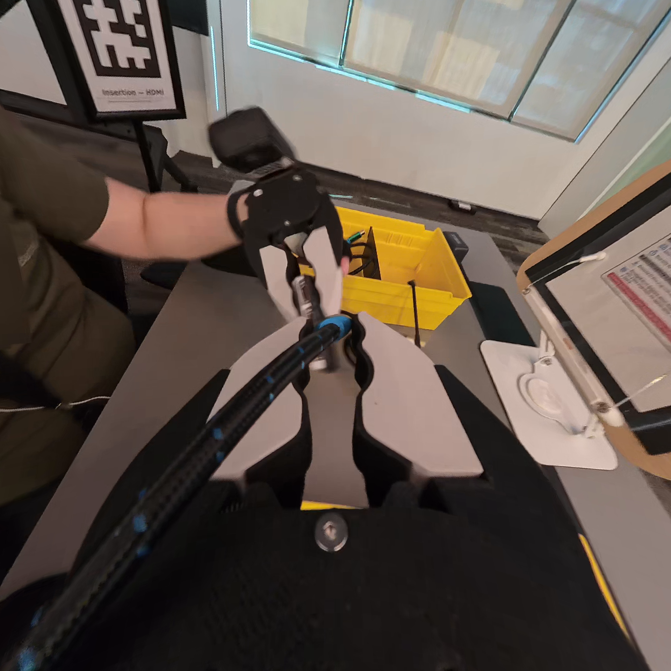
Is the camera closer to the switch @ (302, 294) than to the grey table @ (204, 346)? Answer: Yes.
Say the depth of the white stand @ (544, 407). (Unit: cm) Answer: 45.7 centimetres.
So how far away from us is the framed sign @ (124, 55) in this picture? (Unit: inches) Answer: 25.9 inches.
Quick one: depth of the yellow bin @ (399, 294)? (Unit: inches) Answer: 17.9 inches.
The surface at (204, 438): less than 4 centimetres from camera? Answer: No.
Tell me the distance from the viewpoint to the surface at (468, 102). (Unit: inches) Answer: 94.7 inches.
